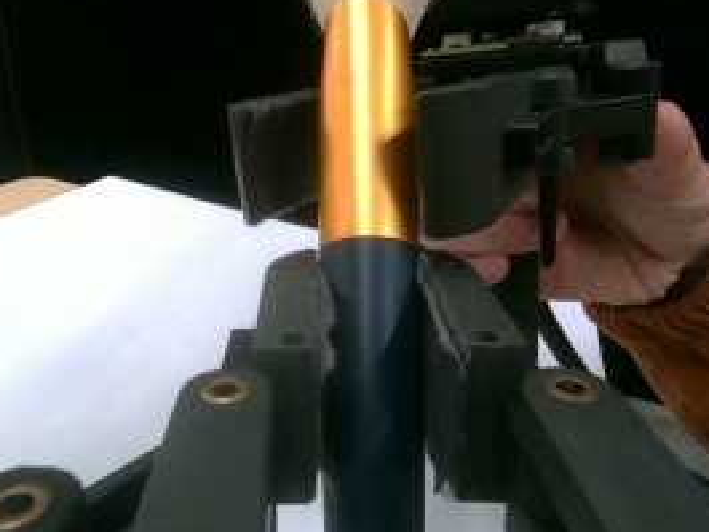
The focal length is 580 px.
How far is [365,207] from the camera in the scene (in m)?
0.085

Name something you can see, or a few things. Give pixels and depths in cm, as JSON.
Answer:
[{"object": "dark handle", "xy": [370, 383], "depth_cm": 7.9}, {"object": "gold ferrule", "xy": [365, 113], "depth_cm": 9.1}]

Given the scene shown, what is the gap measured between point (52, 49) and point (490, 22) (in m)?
1.318

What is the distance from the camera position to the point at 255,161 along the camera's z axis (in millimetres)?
112

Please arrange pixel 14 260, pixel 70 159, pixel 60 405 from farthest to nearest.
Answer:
pixel 70 159
pixel 14 260
pixel 60 405

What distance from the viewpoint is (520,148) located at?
103mm

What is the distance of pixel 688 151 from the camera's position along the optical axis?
0.170m

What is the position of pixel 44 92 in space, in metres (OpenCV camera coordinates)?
(-0.717, -0.402, 1.281)

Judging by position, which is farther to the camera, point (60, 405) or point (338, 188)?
point (60, 405)

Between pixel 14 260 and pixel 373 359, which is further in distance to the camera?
pixel 14 260

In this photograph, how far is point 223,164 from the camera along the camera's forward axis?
3.841 ft

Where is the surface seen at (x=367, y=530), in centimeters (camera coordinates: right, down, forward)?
(0.2, 3.5, 7.8)

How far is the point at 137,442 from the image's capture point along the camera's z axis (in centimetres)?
28.0

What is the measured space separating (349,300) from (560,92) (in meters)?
0.064

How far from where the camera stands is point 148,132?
3.966ft

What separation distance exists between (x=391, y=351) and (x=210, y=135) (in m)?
1.150

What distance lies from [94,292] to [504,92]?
0.365 meters

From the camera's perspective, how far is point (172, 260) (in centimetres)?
46.1
